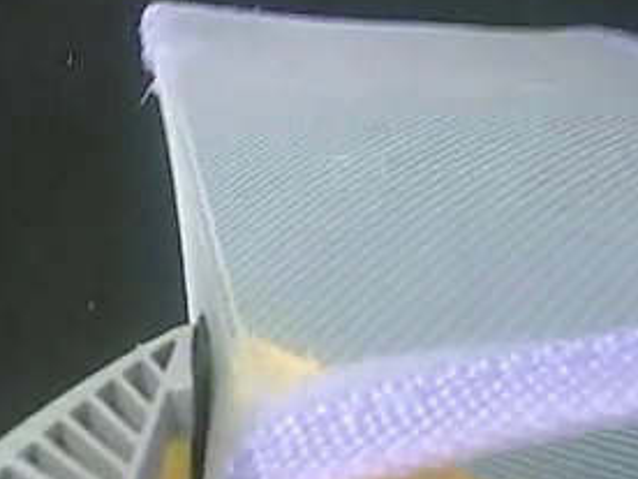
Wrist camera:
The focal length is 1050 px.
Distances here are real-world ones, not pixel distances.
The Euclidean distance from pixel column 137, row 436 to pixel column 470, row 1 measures 0.20 m.
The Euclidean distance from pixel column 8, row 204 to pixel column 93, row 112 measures 0.03 m.
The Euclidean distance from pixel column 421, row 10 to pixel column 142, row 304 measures 0.11 m.
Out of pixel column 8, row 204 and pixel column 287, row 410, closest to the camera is pixel column 287, row 410.
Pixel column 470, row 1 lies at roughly 0.28 m from the camera.
